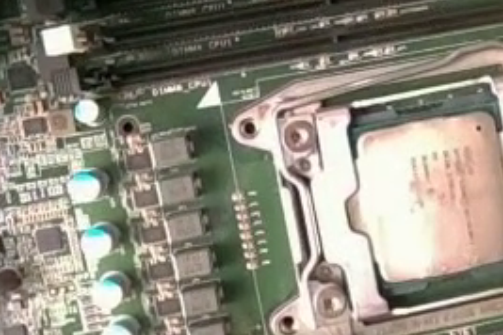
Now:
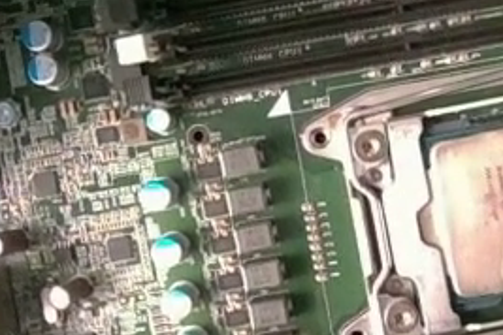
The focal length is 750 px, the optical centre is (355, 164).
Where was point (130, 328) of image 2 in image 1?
[61, 319]
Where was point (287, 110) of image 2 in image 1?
[217, 101]
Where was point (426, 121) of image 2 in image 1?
[354, 112]
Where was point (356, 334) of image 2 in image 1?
[287, 319]
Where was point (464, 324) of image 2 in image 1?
[391, 308]
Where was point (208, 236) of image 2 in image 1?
[138, 226]
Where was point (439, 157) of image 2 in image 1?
[366, 146]
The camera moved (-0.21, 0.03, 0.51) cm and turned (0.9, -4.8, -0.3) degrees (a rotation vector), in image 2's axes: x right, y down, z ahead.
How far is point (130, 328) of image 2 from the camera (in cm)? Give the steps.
In image 1: (61, 319)
Lens distortion: small
Without the rotation = (61, 319) rotated by (-0.9, 4.8, 0.3) degrees = (130, 325)
Shift in y = 325 - 328 = -3 px, too small to triangulate
Depth ≈ 20.6 cm
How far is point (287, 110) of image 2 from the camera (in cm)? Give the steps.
In image 1: (217, 101)
Lens distortion: small
Without the rotation = (217, 101) rotated by (-0.9, 4.8, 0.3) degrees = (282, 113)
Shift in x = 282 - 287 = -5 px, too small to triangulate
Depth ≈ 20.5 cm
